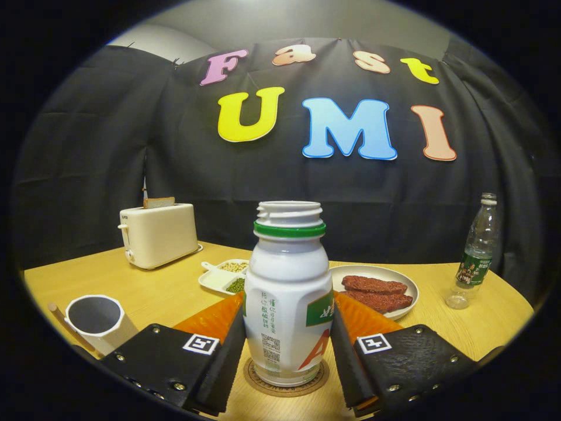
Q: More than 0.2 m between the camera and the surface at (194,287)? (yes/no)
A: yes
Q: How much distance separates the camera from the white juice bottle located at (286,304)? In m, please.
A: Estimated at 0.087 m.
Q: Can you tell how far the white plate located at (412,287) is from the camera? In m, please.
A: 0.256 m from the camera.
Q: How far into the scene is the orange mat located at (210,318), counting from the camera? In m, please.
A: Somewhere near 0.094 m.
